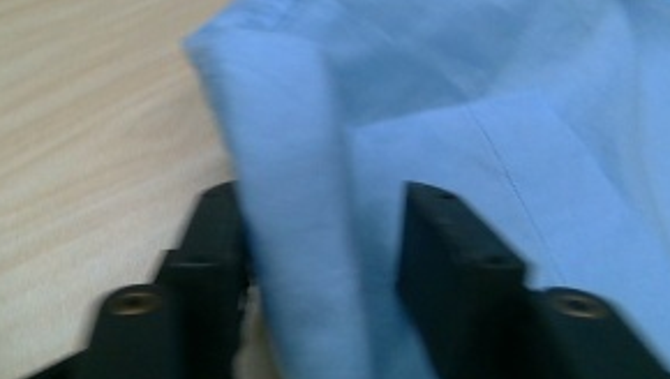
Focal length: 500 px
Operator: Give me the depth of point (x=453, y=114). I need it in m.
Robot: ~0.134 m.
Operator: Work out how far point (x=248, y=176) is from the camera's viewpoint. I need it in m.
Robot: ~0.098 m.
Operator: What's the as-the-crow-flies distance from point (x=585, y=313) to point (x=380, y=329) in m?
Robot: ~0.038 m.
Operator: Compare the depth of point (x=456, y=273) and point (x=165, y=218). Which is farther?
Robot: Point (x=165, y=218).
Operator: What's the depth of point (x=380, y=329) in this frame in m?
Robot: ~0.097 m.
